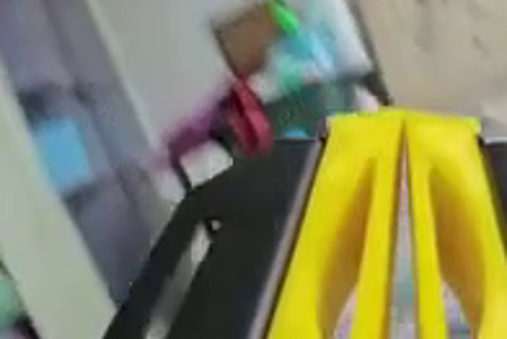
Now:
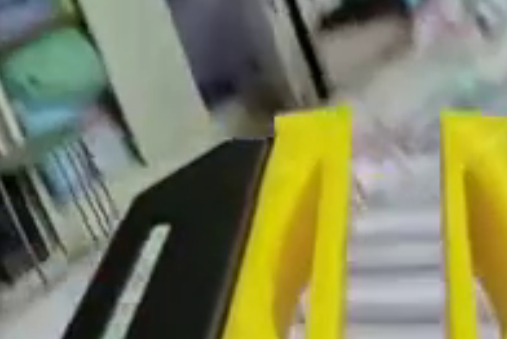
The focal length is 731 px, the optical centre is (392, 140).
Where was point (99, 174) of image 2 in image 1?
out of view
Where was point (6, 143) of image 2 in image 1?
out of view
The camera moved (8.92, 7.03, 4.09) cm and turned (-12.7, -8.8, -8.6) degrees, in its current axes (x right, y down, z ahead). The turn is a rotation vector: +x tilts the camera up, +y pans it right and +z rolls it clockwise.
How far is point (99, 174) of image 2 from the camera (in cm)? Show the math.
Same point in image 1: out of view, so can't triangulate
Depth by eye ≈ 348.9 cm
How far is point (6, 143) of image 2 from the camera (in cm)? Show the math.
Same point in image 1: out of view, so can't triangulate
Depth by eye ≈ 306.2 cm
